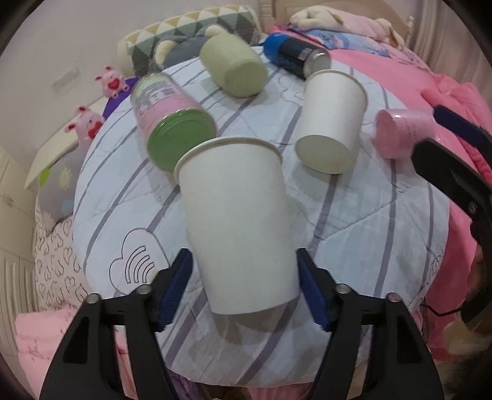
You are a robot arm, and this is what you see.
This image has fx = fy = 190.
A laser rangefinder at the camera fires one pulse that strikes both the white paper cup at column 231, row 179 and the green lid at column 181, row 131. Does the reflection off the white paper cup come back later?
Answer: no
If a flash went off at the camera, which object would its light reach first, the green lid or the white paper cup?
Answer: the white paper cup
